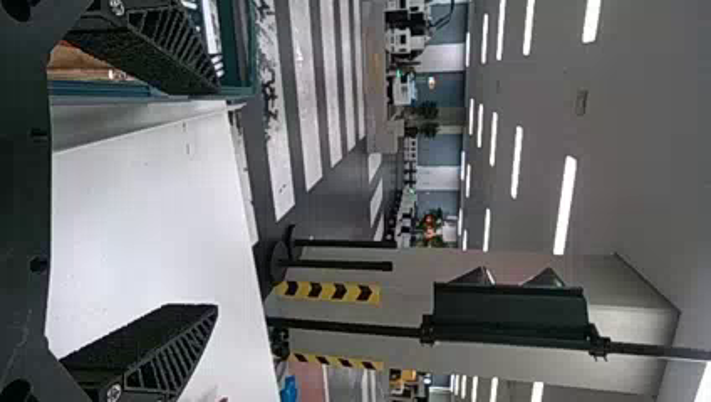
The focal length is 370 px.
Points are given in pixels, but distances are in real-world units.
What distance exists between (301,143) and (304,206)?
58.9cm

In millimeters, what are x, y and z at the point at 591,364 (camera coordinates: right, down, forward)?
(1634, 1150, 2501)

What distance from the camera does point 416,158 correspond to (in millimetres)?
14875

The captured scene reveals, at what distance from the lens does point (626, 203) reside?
287.2 cm

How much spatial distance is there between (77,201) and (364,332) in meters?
1.634

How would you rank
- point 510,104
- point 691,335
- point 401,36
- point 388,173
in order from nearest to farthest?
point 691,335 < point 510,104 < point 401,36 < point 388,173

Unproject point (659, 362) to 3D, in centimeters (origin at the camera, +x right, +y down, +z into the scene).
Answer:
(202.9, 109.4, 240.7)

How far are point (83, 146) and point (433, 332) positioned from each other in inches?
66.97

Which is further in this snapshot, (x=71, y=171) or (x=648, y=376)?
(x=648, y=376)

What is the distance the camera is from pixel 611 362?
2.470 m

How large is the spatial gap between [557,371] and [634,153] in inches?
68.59

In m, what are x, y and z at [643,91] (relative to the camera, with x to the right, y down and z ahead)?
(2.130, -0.803, 2.670)

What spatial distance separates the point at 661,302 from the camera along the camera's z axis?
7.711 ft

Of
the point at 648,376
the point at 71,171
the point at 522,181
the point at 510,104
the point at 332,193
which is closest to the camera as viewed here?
the point at 71,171

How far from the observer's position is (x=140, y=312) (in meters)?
0.491

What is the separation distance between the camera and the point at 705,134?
6.852 feet

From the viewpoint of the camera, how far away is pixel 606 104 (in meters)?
3.220

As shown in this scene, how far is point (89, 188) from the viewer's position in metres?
0.415

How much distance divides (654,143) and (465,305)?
194.2cm

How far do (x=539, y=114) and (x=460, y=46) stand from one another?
9871 mm

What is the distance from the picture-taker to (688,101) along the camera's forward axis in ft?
7.295

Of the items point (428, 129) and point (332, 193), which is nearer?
point (332, 193)

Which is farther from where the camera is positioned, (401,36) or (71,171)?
(401,36)
